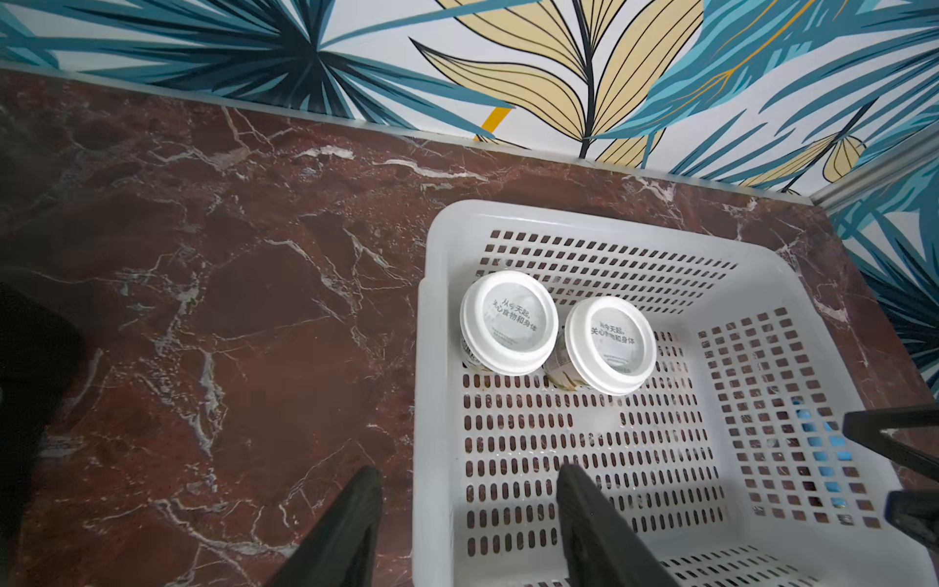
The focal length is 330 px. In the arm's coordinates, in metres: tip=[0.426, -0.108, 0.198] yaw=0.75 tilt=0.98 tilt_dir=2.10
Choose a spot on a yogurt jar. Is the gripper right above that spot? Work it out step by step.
Yogurt jar: at (601, 357)
Going straight down, the gripper lands at: (420, 477)
Offset right in the image ≈ 0.135 m
Offset up in the image ≈ 0.074 m
Image right, in the arm's axes = (cos(yaw), sin(yaw)) = (cos(0.75), sin(0.75)) = (0.732, 0.682)
Image up, in the arm's axes = (-sin(yaw), cos(yaw)) = (-0.682, 0.732)
Move = offset right × image right + offset up × image up = 0.135 × (0.732, 0.682) + 0.074 × (-0.682, 0.732) = (0.048, 0.146) m
Target = tip + move = (0.426, -0.108) + (0.048, 0.146) = (0.474, 0.038) m
Length of the move = √(0.048² + 0.146²) = 0.154 m
Lined up (within 0.02 m)? 0.154 ≥ 0.02, so no
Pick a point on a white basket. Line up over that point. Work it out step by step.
White basket: at (715, 455)
Going straight down, the gripper lands at: (420, 477)
Offset right in the image ≈ 0.309 m
Offset up in the image ≈ 0.017 m
Image right, in the arm's axes = (cos(yaw), sin(yaw)) = (cos(0.75), sin(0.75)) = (0.732, 0.682)
Image up, in the arm's axes = (-sin(yaw), cos(yaw)) = (-0.682, 0.732)
Move = offset right × image right + offset up × image up = 0.309 × (0.732, 0.682) + 0.017 × (-0.682, 0.732) = (0.215, 0.223) m
Target = tip + move = (0.426, -0.108) + (0.215, 0.223) = (0.641, 0.115) m
Length of the move = √(0.215² + 0.223²) = 0.310 m
Already lined up (within 0.02 m)? 0.310 ≥ 0.02, so no
